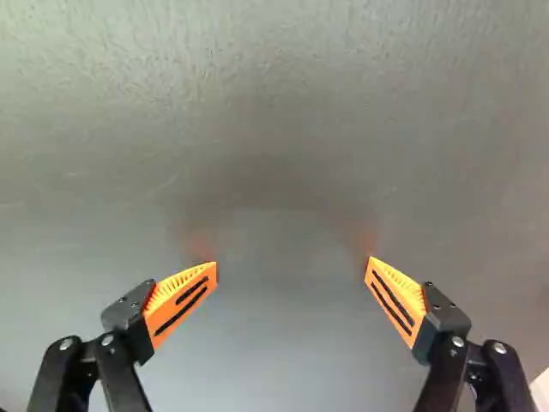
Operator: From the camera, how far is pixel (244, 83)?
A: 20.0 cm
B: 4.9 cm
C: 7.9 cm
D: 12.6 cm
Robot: D
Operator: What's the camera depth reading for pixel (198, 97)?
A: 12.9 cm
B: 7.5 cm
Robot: A
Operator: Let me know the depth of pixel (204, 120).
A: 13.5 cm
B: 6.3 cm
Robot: A
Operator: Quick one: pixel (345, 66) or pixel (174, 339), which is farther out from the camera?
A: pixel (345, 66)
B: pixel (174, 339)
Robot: B
